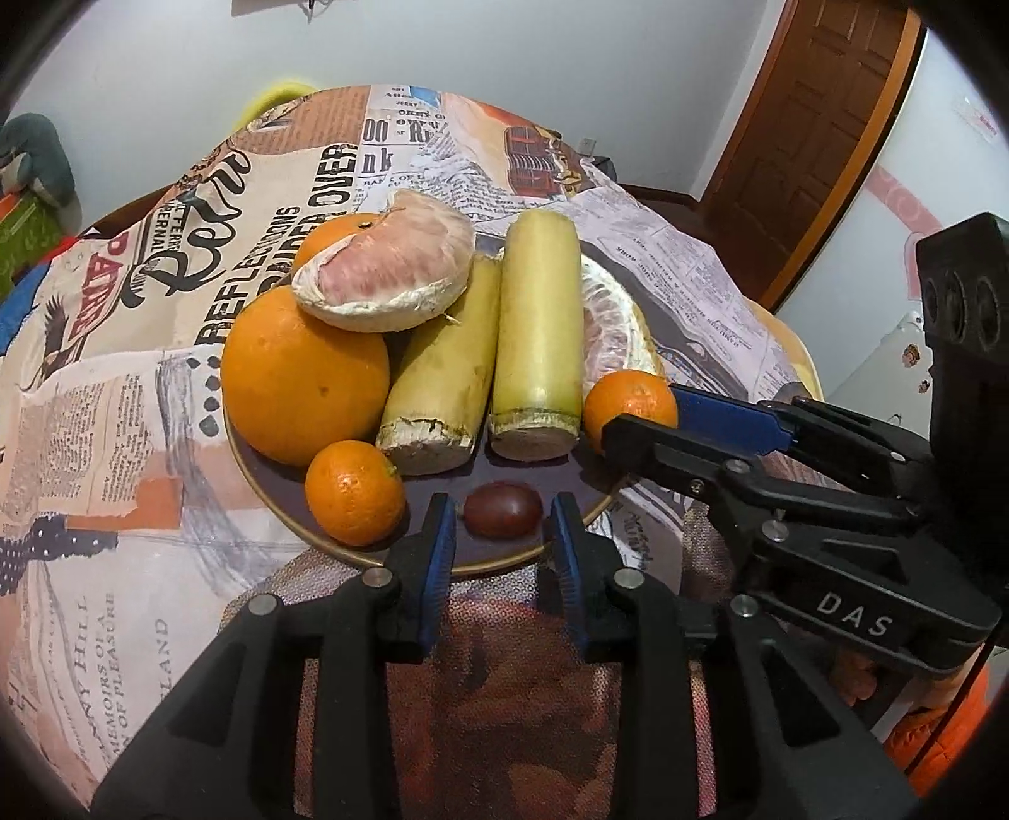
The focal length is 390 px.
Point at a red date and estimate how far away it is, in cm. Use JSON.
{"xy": [502, 511], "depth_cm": 12.0}
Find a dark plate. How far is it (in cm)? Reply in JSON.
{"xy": [579, 474], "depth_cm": 15.1}
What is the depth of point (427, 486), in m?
0.143
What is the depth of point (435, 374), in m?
0.135
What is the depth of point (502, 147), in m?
0.395
